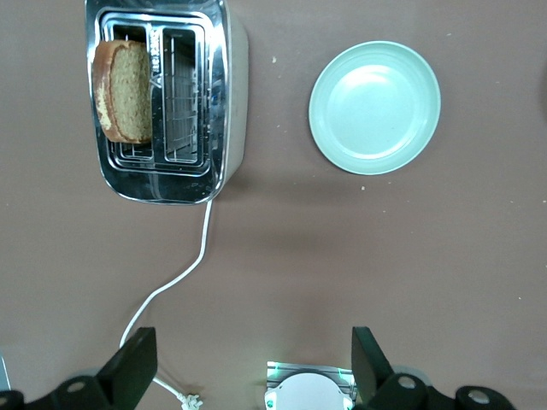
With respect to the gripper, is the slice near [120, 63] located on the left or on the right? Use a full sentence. In this image, the slice near [120, 63] sits on the gripper's left.
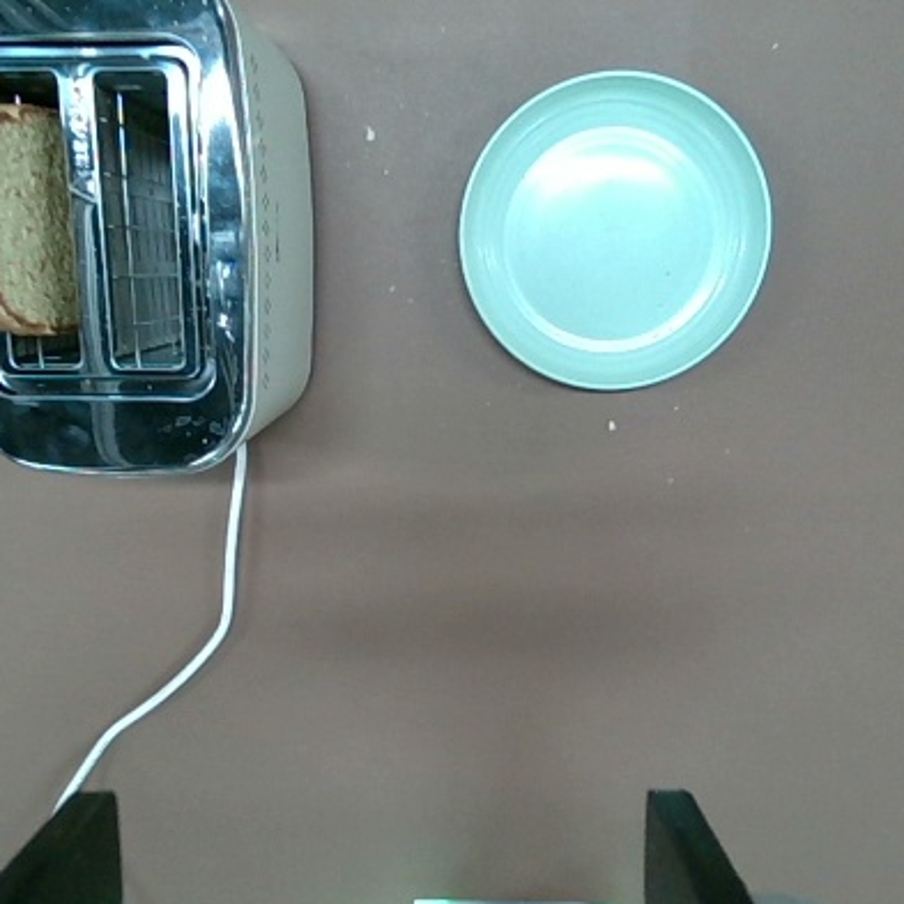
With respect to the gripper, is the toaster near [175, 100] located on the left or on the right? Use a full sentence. In this image, the toaster near [175, 100] sits on the gripper's left.
